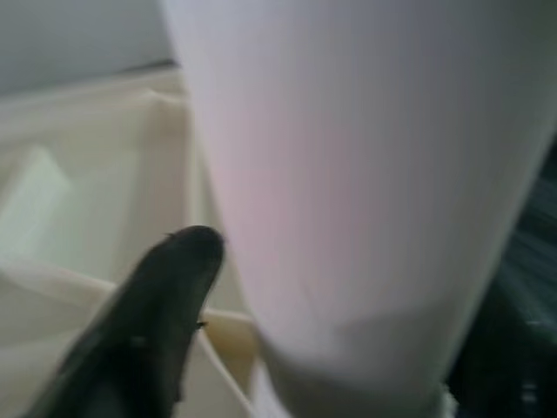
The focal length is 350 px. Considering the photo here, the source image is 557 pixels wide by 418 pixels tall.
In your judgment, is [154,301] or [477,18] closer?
[477,18]

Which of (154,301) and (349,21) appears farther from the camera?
(154,301)

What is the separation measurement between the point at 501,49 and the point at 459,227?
26 mm

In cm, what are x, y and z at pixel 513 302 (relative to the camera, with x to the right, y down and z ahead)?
(4.0, 1.7, 6.0)

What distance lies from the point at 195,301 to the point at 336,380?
0.030 metres

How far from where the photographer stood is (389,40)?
4.4cm

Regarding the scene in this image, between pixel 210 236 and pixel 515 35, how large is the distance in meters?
0.070

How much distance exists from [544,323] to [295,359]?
41 mm

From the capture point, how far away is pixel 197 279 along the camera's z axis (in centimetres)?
7.4

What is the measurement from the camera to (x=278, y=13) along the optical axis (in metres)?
0.045

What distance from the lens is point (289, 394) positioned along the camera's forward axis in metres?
0.068

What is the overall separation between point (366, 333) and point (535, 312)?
0.030 m

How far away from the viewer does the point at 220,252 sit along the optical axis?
8.7cm

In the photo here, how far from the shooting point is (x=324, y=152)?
0.167 ft

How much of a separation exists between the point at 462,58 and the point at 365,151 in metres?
0.016

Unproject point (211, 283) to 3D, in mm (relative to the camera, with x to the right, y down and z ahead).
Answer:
(-15, 18, 80)

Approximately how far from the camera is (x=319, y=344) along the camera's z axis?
0.191 ft

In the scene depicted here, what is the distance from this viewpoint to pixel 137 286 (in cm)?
6.7

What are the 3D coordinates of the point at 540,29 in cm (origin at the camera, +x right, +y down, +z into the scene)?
(3.1, -2.1, 4.2)

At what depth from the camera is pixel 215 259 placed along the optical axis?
8.2 cm
